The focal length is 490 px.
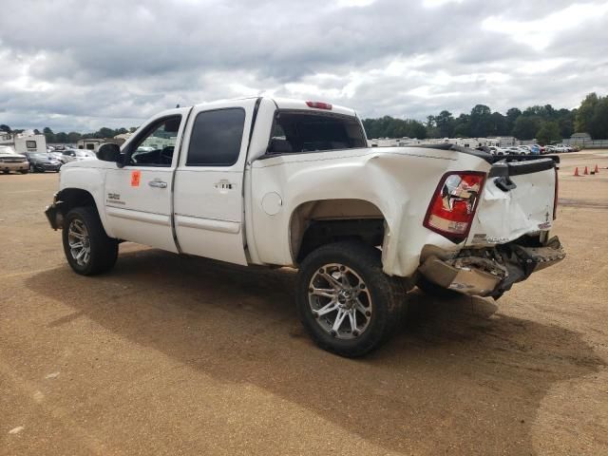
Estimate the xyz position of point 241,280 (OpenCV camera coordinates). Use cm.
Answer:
(-75, 63, 584)

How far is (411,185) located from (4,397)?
3.03 m

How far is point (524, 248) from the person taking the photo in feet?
13.4

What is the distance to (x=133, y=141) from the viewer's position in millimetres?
5426

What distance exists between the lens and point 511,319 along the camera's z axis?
179 inches

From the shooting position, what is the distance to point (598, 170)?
98.0 ft

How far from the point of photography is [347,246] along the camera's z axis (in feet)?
12.1

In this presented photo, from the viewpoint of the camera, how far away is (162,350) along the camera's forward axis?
12.7ft

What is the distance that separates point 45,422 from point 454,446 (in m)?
2.36

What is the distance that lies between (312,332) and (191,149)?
2196 millimetres

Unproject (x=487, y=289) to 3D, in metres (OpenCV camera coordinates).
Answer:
(1.26, 0.42, 3.34)

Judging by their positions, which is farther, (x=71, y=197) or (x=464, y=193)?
(x=71, y=197)

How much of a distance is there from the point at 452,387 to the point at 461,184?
136 cm

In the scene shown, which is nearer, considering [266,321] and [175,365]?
[175,365]

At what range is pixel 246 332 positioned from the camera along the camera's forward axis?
4.23m

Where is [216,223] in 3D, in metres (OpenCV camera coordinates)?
(-0.80, -0.04, 4.41)

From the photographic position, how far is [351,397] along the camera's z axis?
3133 mm

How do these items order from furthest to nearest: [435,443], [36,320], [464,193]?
[36,320]
[464,193]
[435,443]

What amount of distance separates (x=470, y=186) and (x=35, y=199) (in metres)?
14.5

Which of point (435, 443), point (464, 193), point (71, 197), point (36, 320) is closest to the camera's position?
point (435, 443)

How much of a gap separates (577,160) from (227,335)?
56703mm

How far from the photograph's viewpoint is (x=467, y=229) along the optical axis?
3258 mm

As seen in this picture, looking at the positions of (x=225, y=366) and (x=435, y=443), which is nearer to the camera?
(x=435, y=443)
